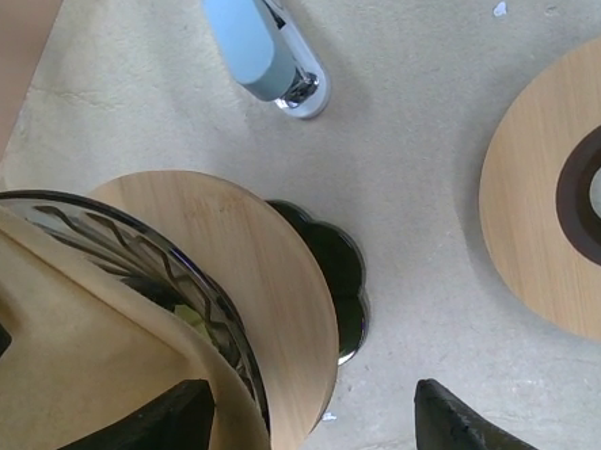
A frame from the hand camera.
(1) Test item: indicate whether the brown paper coffee filter at column 87, row 342 is located left or right of the gripper. Return JSON.
Solution: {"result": "left"}
(2) Forward distance along the tool axis, fingertips to the brown paper coffee filter at column 87, row 342 in mm? Return JSON.
Solution: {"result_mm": 7}
